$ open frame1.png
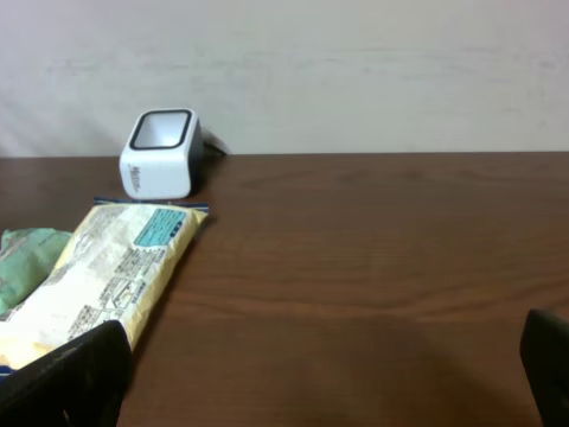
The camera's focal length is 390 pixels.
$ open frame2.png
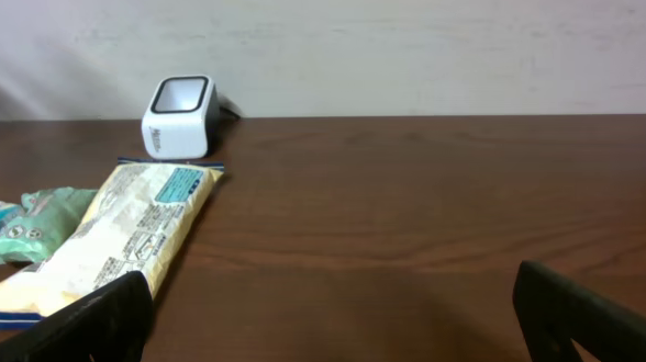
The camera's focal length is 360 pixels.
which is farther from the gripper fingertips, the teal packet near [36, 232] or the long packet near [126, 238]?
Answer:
the teal packet
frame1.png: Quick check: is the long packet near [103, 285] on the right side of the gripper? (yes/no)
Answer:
no
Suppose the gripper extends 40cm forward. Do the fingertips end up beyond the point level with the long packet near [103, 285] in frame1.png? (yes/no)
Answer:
yes
